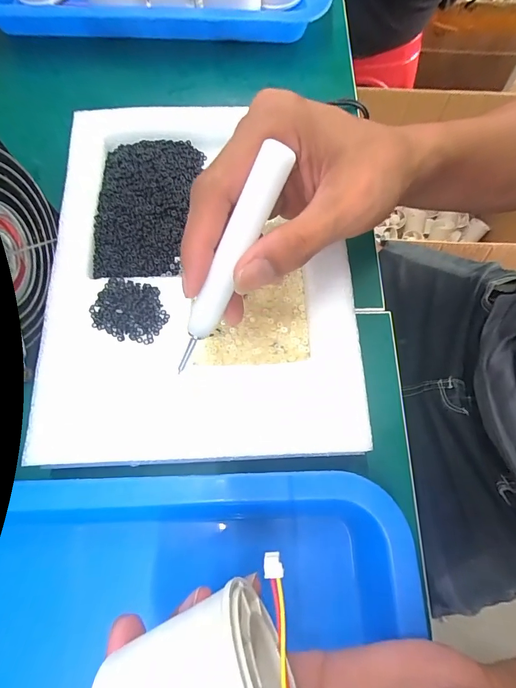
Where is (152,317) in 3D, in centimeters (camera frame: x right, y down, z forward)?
(-6.2, -1.5, 21.2)

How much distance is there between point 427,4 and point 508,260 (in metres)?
0.503

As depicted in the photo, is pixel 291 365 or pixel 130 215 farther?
pixel 130 215

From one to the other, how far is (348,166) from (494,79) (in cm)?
166.9

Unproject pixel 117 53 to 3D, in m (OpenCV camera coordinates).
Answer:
(-0.129, -0.267, 0.333)

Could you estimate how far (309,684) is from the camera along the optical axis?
0.486ft

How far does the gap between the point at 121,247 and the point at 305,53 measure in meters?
0.253

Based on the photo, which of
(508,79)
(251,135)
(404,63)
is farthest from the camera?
(508,79)

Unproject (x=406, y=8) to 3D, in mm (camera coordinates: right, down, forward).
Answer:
(274, -619, 666)

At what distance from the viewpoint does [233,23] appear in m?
0.306

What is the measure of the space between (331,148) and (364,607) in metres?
0.226

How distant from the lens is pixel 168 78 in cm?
32.4

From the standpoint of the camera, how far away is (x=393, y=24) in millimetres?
687

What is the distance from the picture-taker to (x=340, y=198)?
165 mm

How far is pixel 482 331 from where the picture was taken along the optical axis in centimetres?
39.0

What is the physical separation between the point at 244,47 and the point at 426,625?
1.459 feet

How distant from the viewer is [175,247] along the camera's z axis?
242 millimetres

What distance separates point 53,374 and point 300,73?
32.6 centimetres

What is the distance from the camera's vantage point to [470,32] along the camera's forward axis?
3.816 ft

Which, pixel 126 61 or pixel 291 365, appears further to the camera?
pixel 126 61

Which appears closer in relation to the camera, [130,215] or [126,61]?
[130,215]

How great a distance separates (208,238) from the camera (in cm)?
16.4

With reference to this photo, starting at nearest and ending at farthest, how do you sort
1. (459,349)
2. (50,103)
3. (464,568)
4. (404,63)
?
(50,103) < (464,568) < (459,349) < (404,63)
